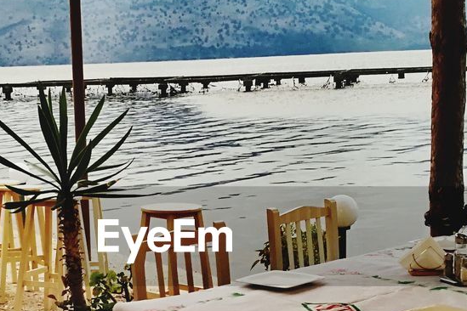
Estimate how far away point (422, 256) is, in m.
2.549
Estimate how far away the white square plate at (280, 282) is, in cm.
251.6
